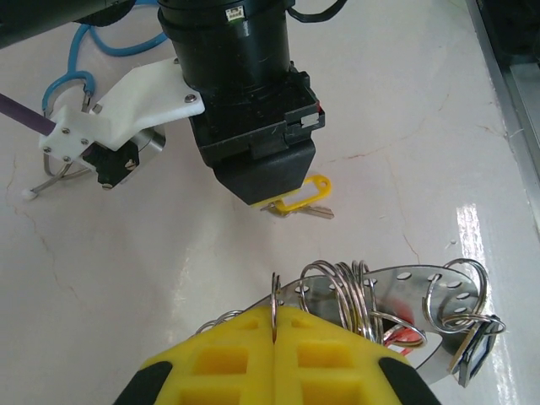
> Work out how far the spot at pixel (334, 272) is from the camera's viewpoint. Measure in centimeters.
11.9 cm.
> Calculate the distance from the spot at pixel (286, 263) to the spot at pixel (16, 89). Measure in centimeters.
44.0 cm.
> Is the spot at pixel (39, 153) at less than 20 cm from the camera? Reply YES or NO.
NO.
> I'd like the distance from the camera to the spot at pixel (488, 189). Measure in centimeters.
24.1 cm.
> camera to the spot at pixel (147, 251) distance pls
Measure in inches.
10.7 in.
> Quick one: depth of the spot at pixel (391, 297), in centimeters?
12.0 cm.
